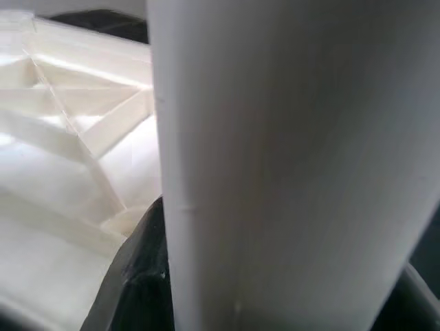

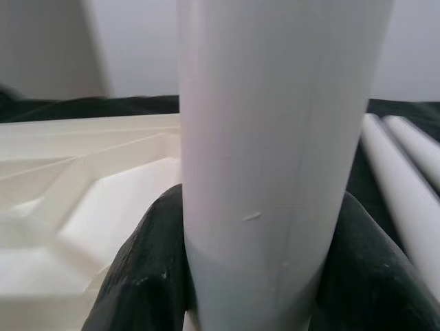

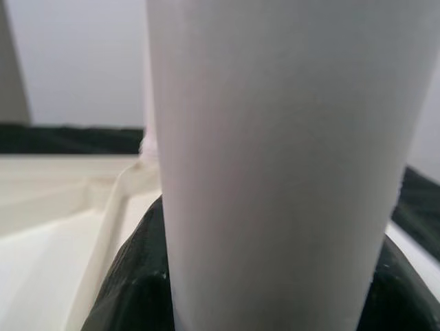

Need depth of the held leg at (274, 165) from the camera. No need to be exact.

5 centimetres

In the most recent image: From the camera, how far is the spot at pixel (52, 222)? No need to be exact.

28 centimetres

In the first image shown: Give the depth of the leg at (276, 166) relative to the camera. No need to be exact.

5 centimetres

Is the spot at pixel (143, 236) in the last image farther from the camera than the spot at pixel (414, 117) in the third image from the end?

Yes

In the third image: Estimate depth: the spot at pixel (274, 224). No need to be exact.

5 centimetres

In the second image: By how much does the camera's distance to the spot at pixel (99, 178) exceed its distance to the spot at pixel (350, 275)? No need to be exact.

22 centimetres

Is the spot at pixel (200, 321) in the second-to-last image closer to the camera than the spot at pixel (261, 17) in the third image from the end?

No

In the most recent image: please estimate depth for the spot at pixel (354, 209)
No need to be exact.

6 centimetres

